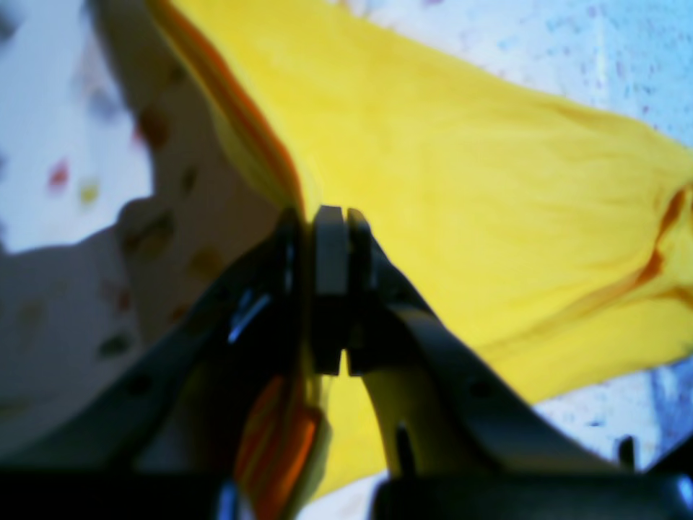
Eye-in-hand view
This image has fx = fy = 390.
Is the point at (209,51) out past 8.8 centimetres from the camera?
Yes
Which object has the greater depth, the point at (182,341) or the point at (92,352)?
The point at (92,352)
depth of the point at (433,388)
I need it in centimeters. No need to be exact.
6 centimetres
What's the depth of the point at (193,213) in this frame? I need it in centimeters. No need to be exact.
15 centimetres
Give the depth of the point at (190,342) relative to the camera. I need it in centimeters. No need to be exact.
7 centimetres
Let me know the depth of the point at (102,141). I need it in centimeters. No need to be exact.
13 centimetres
